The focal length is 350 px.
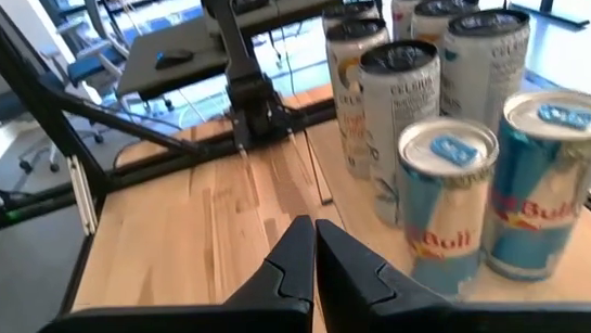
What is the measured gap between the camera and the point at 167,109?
10.229 feet

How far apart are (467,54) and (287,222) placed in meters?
0.384

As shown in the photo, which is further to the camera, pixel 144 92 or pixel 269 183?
pixel 144 92

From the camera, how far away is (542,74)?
2180 millimetres

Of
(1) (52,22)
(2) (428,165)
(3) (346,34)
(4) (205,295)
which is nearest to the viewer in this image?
(2) (428,165)

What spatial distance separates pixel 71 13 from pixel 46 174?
1.541 metres

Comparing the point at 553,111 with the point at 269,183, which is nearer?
the point at 553,111

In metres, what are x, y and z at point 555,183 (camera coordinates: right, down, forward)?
(0.147, 0.010, 0.200)

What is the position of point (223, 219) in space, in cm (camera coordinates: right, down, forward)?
(-12.5, 9.2, 60.8)

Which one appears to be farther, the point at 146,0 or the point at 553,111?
the point at 146,0

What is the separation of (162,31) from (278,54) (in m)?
1.750

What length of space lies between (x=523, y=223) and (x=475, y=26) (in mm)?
142

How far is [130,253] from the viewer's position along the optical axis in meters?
0.590

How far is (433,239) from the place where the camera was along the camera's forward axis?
0.714ft

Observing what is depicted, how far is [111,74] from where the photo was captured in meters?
2.768

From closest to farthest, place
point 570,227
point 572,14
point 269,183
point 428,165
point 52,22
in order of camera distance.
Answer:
1. point 428,165
2. point 570,227
3. point 269,183
4. point 572,14
5. point 52,22

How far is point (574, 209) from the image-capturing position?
21.4 centimetres

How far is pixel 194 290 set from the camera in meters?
0.504

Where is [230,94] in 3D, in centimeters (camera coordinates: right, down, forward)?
(-12.7, -13.9, 68.2)

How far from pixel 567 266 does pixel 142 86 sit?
1062 millimetres

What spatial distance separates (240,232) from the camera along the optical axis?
1.884 feet

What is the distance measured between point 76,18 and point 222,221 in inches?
140.10

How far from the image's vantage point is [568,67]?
2173 mm
